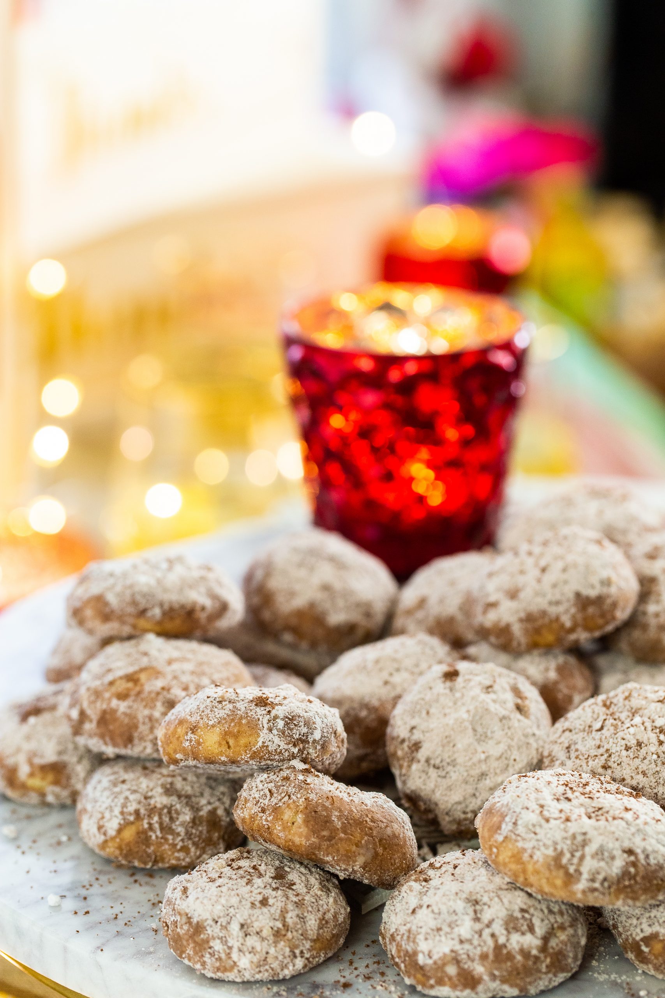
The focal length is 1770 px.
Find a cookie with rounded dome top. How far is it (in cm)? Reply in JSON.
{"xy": [252, 729], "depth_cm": 36.5}
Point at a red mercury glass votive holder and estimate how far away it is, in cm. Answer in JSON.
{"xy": [406, 414], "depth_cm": 49.3}
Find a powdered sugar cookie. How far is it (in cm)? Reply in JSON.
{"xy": [253, 917], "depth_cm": 35.5}
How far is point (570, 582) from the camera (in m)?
0.411
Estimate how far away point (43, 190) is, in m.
0.729
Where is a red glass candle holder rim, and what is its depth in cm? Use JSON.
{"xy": [303, 338], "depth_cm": 49.8}
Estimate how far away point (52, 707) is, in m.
0.416
